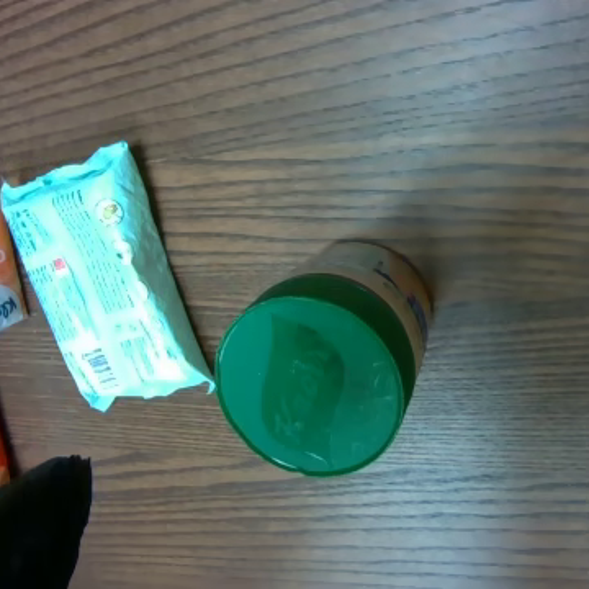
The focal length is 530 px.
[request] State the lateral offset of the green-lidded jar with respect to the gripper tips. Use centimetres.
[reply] 0.8 centimetres left
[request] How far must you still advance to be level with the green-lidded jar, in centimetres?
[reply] ~7.4 centimetres
